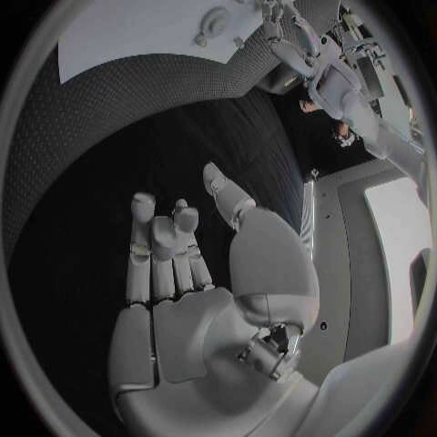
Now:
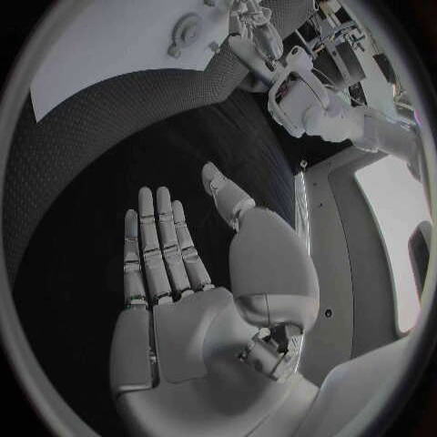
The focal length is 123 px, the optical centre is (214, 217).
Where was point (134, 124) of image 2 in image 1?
[154, 105]
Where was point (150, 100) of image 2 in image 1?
[172, 84]
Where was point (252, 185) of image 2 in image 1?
[262, 185]
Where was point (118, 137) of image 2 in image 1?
[137, 115]
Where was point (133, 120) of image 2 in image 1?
[153, 101]
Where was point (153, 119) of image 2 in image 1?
[172, 104]
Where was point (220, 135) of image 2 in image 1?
[234, 130]
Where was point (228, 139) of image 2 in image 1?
[242, 136]
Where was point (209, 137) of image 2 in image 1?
[224, 131]
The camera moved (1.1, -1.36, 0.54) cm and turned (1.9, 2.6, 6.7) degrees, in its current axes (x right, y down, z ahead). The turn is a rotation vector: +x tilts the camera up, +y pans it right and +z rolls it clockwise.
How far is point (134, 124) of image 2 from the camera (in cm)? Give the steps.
Match in image 1: (154, 105)
Lens distortion: too large to triangulate
Depth by eye ≈ 23.2 cm
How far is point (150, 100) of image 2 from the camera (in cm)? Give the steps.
Match in image 1: (172, 84)
Lens distortion: too large to triangulate
Depth by eye ≈ 21.7 cm
